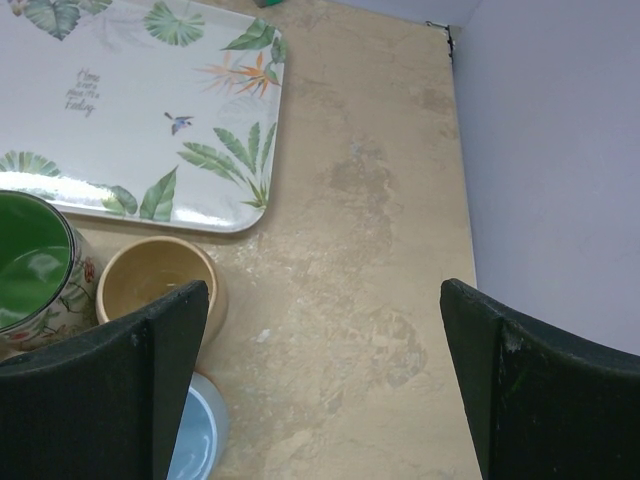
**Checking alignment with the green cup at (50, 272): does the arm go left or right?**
left

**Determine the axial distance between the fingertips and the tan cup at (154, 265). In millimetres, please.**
111 millimetres

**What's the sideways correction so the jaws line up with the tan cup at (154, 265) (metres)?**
left by 0.143 metres

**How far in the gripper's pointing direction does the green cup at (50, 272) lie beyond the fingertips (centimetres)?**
12.2 centimetres

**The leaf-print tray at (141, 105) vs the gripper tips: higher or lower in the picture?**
higher

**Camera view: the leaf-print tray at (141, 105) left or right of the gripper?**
left

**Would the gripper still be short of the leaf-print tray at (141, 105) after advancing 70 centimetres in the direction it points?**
no

